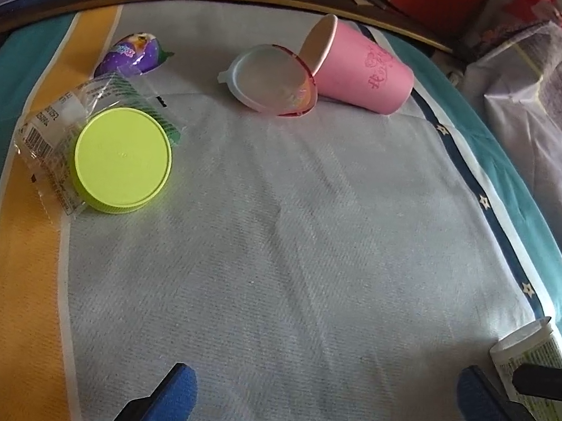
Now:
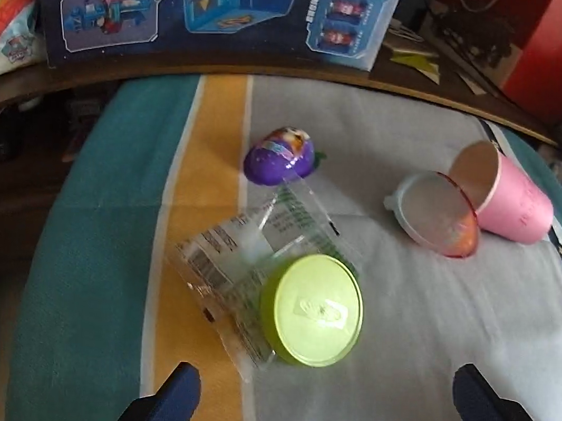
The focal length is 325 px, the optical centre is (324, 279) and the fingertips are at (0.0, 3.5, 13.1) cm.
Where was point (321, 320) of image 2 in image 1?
[124, 164]
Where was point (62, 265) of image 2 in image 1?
out of view
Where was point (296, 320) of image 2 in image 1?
[97, 165]
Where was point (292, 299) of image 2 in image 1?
[94, 147]
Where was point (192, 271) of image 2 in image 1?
[27, 148]
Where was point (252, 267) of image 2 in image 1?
[68, 129]
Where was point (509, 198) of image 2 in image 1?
[350, 58]
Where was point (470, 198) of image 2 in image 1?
[307, 63]
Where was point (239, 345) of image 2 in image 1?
[54, 200]
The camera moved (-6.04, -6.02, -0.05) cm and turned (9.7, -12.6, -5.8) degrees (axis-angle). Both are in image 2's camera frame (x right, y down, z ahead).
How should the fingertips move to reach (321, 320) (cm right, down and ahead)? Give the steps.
In image 1: (124, 164)
Lens distortion: too large to triangulate
Estimated depth ≈ 15.5 cm
Right of the camera = (x - centre x) × depth / focal length = (321 - 324) × 15.5 / 325 = -0.1 cm
Down from the camera = (y - centre y) × depth / focal length = (320 - 279) × 15.5 / 325 = 2.0 cm
From the fingertips = (right, down, depth) - fingertips = (-0.1, 2.0, 15.5) - (0.0, 3.5, 13.1) = (-0.1, -1.5, 2.4) cm
Between the fingers? no
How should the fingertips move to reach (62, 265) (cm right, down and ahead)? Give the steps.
In image 1: out of view, so can't triangulate
Estimated depth ≈ 15.1 cm
Right of the camera ≈ -16.0 cm
Down from the camera ≈ -0.9 cm
From the fingertips = (right, down, depth) - fingertips = (-16.0, -0.9, 15.1) - (0.0, 3.5, 13.1) = (-16.0, -4.4, 2.0) cm
Between the fingers? no
